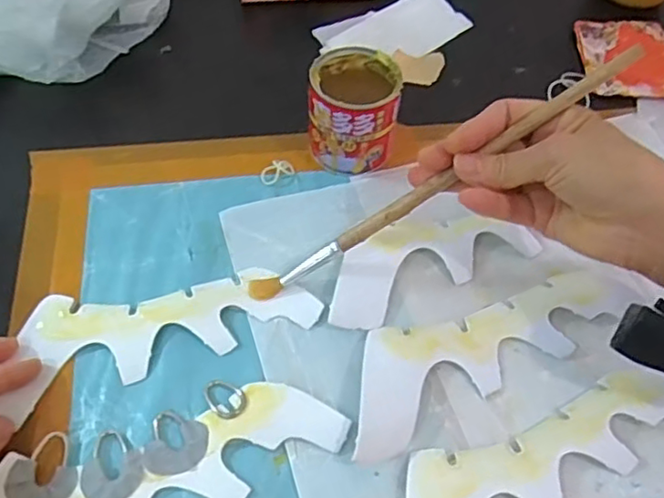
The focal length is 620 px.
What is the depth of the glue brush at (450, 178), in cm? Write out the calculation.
Edge pixels: (250, 296), (644, 52)
Real size across the line of sight ~ 28.1 cm
Size in the image = sqrt((644 - 250)**2 + (296 - 52)**2) = 463 px
Distance = focal length * real size / size in the image = 620 * 28.1 / 463 = 37.6 cm
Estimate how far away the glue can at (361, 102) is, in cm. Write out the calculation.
Edge pixels: (354, 46), (354, 174)
Real size across the line of sight ~ 9.5 cm
Size in the image = 174 - 46 = 128 px
Distance = focal length * real size / size in the image = 620 * 9.5 / 128 = 46.0 cm
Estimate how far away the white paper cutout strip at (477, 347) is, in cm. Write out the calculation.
Edge pixels: (352, 457), (635, 293)
Real size across the line of sight ~ 20.1 cm
Size in the image = sqrt((635 - 352)**2 + (457 - 293)**2) = 327 px
Distance = focal length * real size / size in the image = 620 * 20.1 / 327 = 38.1 cm
